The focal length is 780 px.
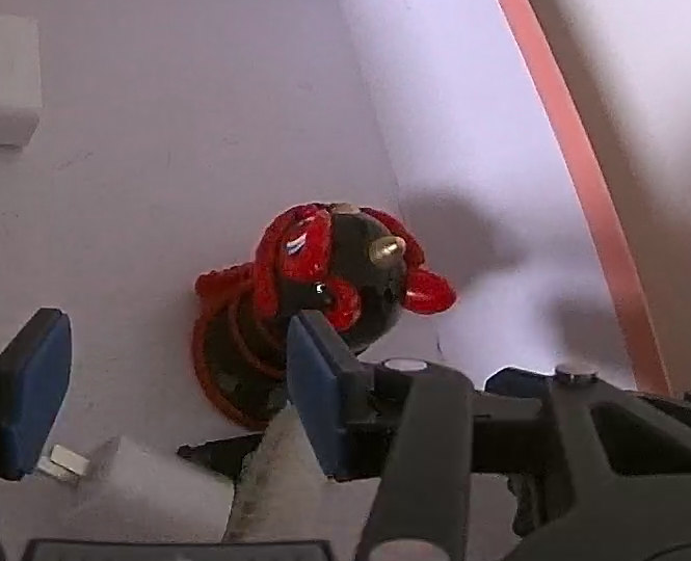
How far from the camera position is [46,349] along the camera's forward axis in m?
0.116

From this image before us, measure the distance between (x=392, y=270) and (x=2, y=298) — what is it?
0.146 m

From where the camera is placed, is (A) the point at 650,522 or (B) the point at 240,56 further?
(B) the point at 240,56

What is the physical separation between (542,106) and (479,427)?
28.1 centimetres

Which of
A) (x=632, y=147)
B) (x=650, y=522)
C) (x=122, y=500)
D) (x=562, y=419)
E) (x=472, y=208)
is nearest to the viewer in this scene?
(x=650, y=522)

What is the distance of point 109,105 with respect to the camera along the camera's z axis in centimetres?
33.6

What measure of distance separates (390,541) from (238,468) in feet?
0.774

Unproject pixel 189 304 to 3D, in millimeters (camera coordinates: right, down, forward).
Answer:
(-65, 11, 324)

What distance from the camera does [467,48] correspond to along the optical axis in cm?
38.7

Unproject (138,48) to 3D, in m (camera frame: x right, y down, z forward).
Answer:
(-0.098, -0.111, 0.356)

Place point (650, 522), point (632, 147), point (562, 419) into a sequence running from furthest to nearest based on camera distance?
point (632, 147)
point (562, 419)
point (650, 522)

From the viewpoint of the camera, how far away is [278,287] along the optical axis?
11.14 inches

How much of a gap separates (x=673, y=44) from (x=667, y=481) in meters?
0.438

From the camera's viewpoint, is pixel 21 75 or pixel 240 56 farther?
pixel 240 56

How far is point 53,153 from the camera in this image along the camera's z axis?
0.311 meters

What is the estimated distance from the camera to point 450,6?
39.4 centimetres

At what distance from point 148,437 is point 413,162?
20.7 cm

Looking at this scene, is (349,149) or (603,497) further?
(349,149)

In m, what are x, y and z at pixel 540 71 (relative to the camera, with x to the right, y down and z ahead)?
(0.095, -0.096, 0.358)

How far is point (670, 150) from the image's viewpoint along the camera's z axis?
1.523 feet

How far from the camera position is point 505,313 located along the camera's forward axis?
1.233 ft

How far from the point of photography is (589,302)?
340 millimetres

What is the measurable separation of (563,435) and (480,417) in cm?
1.5
